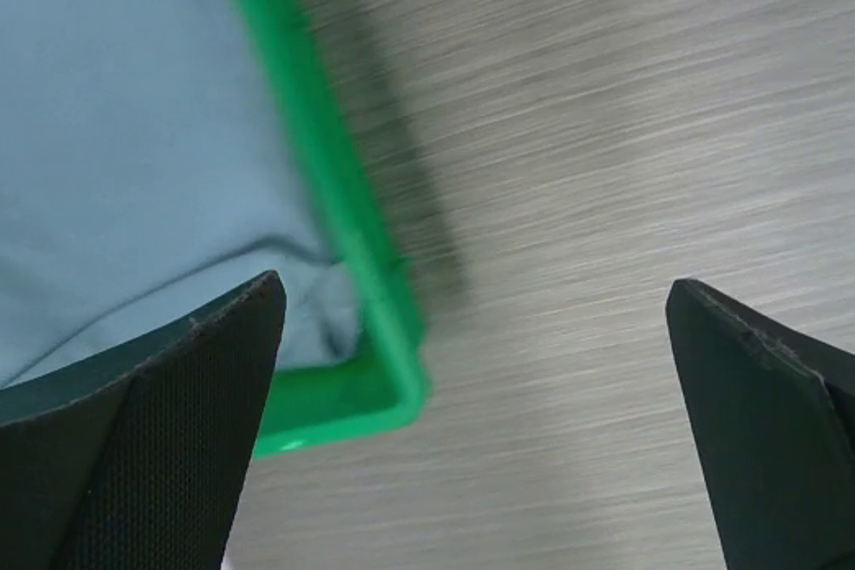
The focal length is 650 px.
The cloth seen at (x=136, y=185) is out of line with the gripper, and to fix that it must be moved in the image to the right.
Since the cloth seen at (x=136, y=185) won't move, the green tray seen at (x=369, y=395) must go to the left in the image to meet it.
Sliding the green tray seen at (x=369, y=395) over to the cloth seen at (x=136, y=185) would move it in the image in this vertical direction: up.
